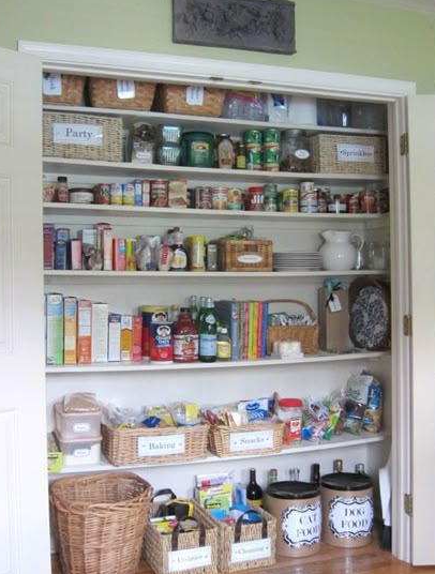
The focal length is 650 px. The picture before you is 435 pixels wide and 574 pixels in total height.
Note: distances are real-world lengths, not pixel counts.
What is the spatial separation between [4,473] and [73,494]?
74 cm

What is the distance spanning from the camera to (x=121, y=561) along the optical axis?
2.79m

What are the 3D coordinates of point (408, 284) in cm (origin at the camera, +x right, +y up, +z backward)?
(89, 1, -300)

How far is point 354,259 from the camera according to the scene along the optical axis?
3.50 meters

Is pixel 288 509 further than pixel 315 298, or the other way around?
pixel 315 298

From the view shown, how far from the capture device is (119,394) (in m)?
3.30

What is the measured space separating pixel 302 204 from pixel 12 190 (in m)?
1.57

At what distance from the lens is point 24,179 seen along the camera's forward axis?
2418 mm

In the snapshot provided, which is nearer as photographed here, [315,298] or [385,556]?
[385,556]

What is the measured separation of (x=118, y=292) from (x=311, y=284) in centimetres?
109

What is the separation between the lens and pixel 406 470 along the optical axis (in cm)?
303

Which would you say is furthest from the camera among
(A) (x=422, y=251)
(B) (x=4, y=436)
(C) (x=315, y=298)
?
(C) (x=315, y=298)

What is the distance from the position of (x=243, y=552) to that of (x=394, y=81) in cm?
228

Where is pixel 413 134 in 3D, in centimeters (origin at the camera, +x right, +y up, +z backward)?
(90, 70, -299)

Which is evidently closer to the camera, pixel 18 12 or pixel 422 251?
pixel 18 12

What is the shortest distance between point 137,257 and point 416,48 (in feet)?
5.49

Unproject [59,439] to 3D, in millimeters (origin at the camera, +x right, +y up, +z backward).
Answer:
(-731, -706, -3005)

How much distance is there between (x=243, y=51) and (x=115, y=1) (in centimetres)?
57

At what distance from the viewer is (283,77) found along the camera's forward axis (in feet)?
9.40

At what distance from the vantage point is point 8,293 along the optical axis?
2380 millimetres

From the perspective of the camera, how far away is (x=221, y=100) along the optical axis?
311 centimetres

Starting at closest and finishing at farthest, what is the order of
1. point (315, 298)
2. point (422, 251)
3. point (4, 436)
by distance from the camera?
point (4, 436) < point (422, 251) < point (315, 298)

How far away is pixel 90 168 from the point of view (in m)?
3.08
